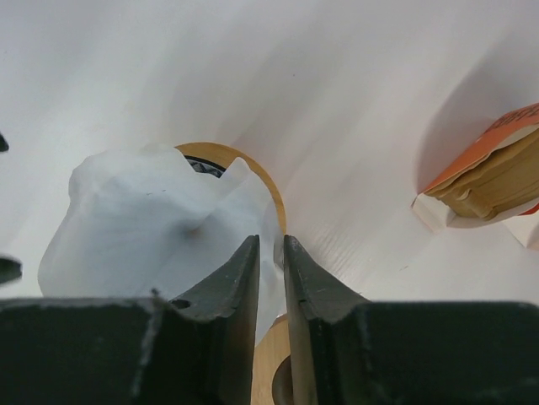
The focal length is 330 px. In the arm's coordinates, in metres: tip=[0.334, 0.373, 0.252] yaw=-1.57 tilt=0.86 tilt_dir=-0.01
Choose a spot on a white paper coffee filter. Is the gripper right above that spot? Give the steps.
White paper coffee filter: pixel (144, 223)
Going straight down, the gripper lands at: (269, 213)
Gap right in the image: about -0.064 m
Gap up in the image: about 0.007 m, ignoring height (the point only appears below the landing spot because of the viewpoint)
Image right, in the arm's axes = (cos(yaw), sin(yaw)) = (cos(-1.57), sin(-1.57)) = (0.001, -1.000)
Image up, in the arm's axes = (-sin(yaw), cos(yaw)) = (1.000, 0.001)
Move = gap right * image right + gap up * image up = -0.064 * (0.001, -1.000) + 0.007 * (1.000, 0.001) = (0.007, 0.064) m
Target = tip + move = (0.334, 0.373) + (0.007, 0.064) = (0.341, 0.437) m
Length of the move = sqrt(0.007^2 + 0.064^2) = 0.064 m
Lined up (within 0.02 m)? 0.064 >= 0.02, so no
